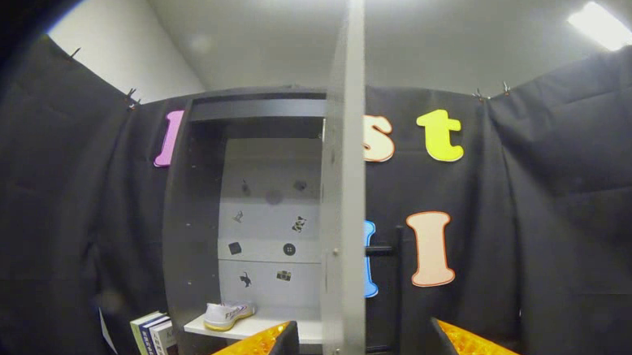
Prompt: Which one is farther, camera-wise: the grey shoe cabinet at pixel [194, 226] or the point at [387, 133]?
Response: point at [387, 133]

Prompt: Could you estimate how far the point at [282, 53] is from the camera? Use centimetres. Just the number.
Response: 251.5

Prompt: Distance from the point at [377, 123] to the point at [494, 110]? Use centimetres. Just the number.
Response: 60.0

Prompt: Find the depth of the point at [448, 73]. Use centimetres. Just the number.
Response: 224.7

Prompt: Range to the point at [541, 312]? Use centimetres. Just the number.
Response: 55.5

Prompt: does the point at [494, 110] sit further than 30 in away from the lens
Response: yes

